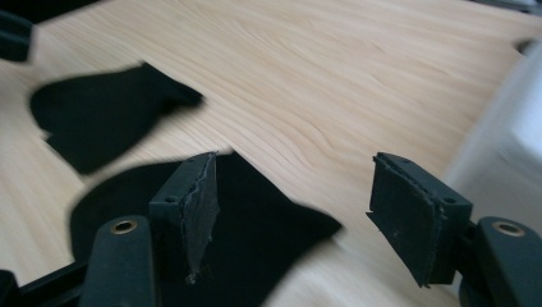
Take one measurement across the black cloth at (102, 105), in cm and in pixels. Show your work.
Real size: about 12.5 cm
Endpoints: (47, 142), (158, 70)
Size in the image = sqrt((158 - 47)^2 + (142 - 70)^2) = 132 px
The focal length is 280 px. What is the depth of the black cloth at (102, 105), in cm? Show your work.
Depth = focal length * real size / size in the image = 280 * 12.5 / 132 = 26.5 cm
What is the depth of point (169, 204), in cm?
6.6
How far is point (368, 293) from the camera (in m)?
0.159
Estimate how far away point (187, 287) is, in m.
0.163
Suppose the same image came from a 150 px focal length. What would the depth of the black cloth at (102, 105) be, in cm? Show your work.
Depth = focal length * real size / size in the image = 150 * 12.5 / 132 = 14.2 cm
